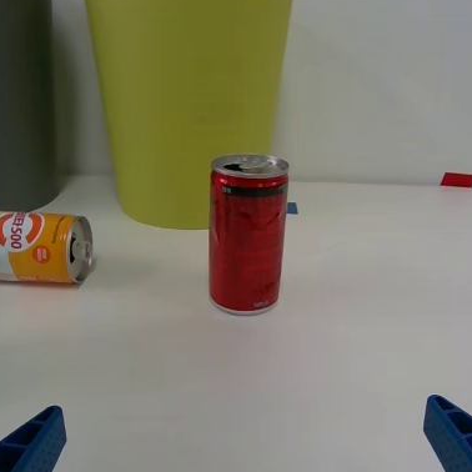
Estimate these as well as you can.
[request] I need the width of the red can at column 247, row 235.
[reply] 5.1 cm
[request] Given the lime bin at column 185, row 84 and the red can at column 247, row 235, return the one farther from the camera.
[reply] the lime bin
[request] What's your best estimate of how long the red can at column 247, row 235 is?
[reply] 11.2 cm
